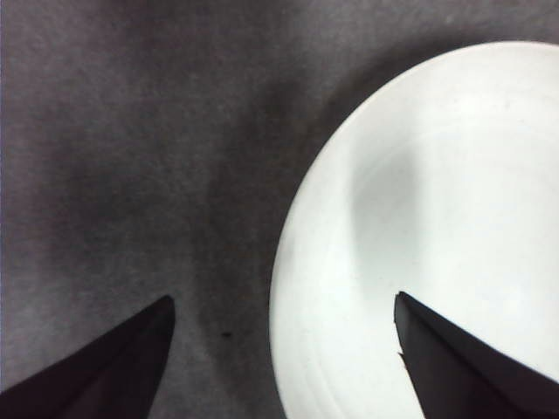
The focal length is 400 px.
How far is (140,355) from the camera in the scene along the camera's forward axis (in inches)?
3.89

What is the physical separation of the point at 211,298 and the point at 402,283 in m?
0.08

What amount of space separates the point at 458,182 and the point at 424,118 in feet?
0.11

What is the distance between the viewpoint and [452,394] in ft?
0.29

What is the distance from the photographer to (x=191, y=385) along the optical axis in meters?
0.16

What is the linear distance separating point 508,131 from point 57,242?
0.20m

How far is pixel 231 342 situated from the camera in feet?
0.54

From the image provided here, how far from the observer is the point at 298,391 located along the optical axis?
143mm

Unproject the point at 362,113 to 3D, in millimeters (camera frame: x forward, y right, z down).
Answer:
(148, 29, -36)

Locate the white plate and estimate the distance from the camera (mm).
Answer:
[437,227], 176 mm

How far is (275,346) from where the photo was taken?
139 millimetres

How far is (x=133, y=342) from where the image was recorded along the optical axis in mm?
95

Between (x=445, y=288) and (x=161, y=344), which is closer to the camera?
(x=161, y=344)

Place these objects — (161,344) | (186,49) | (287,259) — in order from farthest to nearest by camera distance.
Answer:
(186,49) → (287,259) → (161,344)

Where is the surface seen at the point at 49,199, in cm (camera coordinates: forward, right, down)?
(15.6, -9.2, -0.4)

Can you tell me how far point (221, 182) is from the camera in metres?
0.17

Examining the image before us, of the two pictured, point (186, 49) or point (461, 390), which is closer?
point (461, 390)

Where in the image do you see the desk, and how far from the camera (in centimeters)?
(132, 157), 16.0 centimeters

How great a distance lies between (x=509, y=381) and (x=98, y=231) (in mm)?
145
